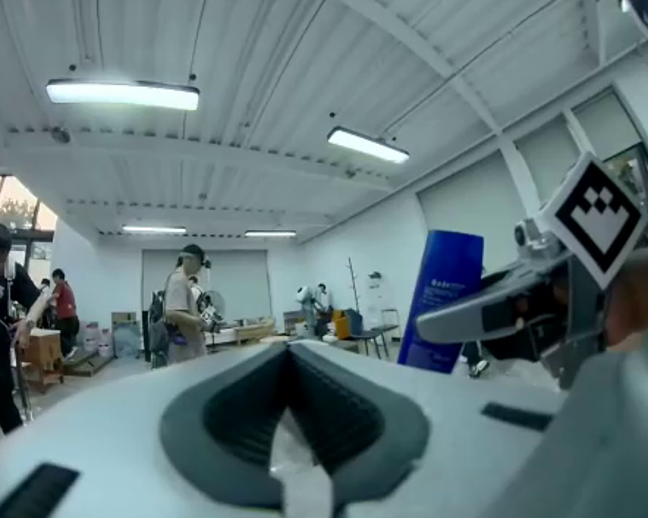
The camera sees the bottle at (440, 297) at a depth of eighteen centimetres.
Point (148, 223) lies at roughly three hundred thirty-eight centimetres from the camera.
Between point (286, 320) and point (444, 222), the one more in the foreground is point (444, 222).
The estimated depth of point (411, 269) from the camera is three hundred ninety-three centimetres.
